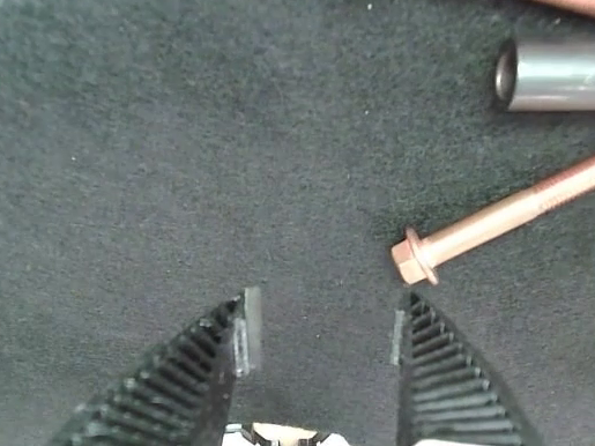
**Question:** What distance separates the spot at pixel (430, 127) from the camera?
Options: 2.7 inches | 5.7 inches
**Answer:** 5.7 inches

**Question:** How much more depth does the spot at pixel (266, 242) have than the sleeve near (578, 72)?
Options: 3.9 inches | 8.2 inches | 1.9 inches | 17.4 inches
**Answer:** 1.9 inches

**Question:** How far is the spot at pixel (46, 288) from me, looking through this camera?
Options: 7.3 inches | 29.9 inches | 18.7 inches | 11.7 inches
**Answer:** 7.3 inches

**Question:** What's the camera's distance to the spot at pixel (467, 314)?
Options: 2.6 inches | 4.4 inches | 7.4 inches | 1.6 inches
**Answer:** 7.4 inches

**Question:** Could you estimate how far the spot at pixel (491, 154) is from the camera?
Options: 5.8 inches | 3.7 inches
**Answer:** 5.8 inches

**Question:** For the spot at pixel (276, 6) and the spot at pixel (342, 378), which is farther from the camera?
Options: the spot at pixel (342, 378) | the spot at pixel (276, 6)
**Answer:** the spot at pixel (342, 378)

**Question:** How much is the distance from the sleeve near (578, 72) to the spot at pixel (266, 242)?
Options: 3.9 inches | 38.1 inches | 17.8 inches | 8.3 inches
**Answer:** 3.9 inches

